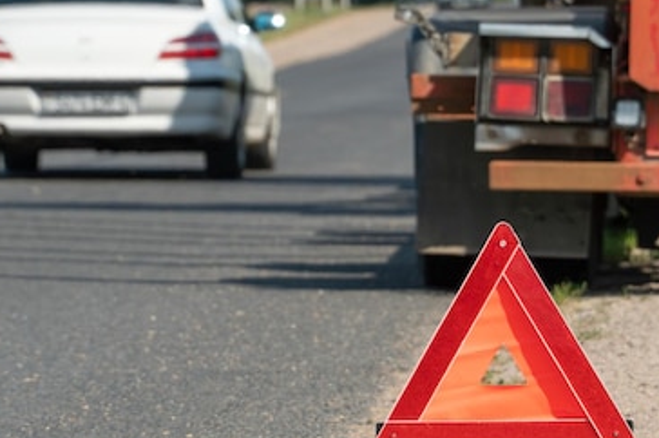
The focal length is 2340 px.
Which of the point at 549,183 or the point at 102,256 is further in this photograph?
the point at 102,256

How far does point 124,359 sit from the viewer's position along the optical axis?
26.2 ft

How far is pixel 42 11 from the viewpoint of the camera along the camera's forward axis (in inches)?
626

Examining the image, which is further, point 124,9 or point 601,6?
point 124,9

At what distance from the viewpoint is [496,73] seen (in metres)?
8.86

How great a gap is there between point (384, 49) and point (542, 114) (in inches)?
1958

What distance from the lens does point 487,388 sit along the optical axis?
218 inches

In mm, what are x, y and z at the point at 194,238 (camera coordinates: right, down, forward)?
(-708, 100, 12267)

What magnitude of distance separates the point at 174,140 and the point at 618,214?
596 cm

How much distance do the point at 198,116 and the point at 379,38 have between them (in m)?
50.6

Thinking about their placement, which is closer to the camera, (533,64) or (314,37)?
(533,64)

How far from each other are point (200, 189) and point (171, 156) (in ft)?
16.2

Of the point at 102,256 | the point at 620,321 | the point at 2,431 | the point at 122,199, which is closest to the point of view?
the point at 2,431

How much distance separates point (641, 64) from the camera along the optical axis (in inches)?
338

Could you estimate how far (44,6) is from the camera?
16182mm

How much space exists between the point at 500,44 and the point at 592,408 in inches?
139

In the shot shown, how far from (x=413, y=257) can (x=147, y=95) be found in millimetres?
4608

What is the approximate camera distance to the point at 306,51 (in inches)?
2385

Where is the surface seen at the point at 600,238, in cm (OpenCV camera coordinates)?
(113, 8, 981)

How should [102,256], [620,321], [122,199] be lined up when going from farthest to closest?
[122,199] → [102,256] → [620,321]

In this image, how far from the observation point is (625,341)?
8.20 meters

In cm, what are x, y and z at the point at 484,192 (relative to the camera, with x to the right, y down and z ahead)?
(63, -11, 950)

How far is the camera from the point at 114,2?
53.6ft
